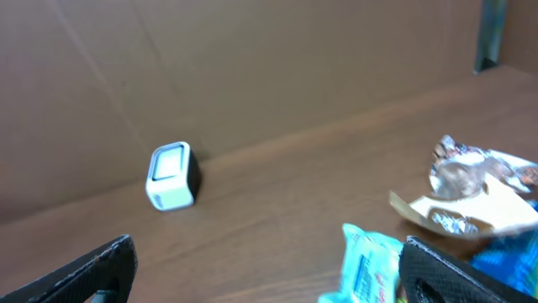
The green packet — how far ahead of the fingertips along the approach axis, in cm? 14.2 centimetres
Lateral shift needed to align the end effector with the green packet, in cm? 11.4 centimetres right
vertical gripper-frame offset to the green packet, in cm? 17.9 centimetres down
